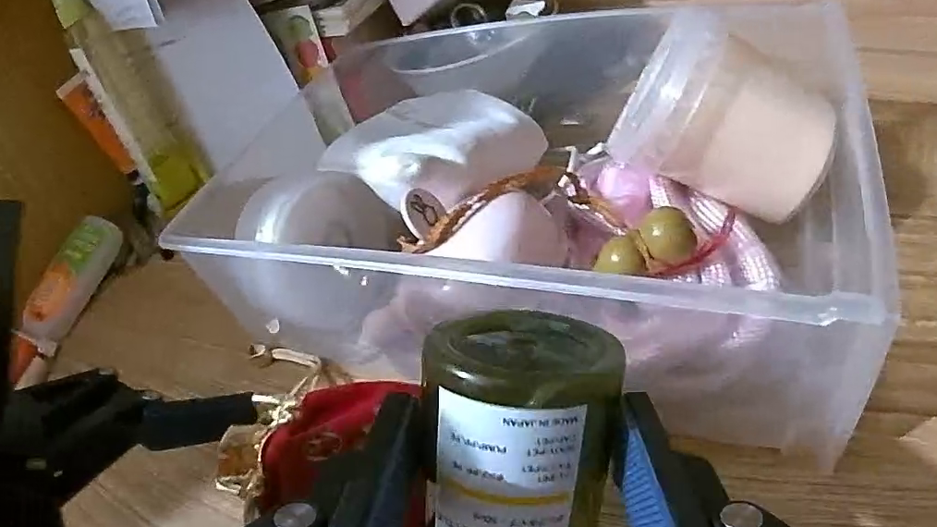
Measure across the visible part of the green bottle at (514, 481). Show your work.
Real size ≈ 3.4 cm
Opposite edges: (431, 481), (604, 481)
Apparent size = 604 − 431 = 173 px
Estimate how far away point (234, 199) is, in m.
0.24
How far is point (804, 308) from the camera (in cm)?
10.2
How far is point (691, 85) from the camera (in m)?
0.16
